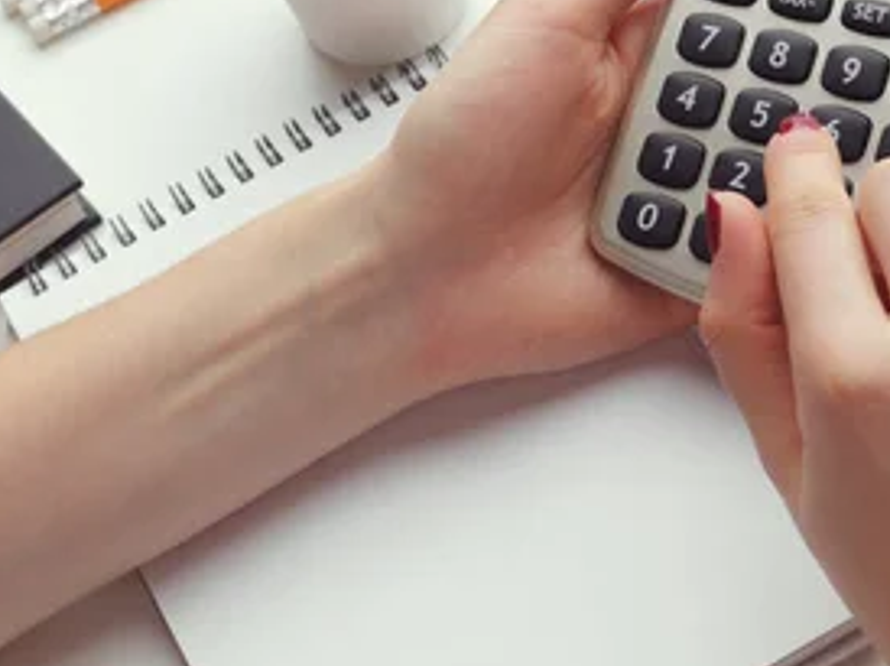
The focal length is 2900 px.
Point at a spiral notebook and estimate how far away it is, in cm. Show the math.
Location: (219, 196)
Edges: (8, 320), (446, 63)
Apparent size = sqrt((446 - 8)**2 + (320 - 63)**2) = 508 px
Actual size ~ 13.1 cm
Depth = focal length * actual size / apparent size = 2900 * 13.1 / 508 = 74.8 cm
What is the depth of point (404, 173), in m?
0.71
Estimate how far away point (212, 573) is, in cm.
69.6
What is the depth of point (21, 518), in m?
0.69
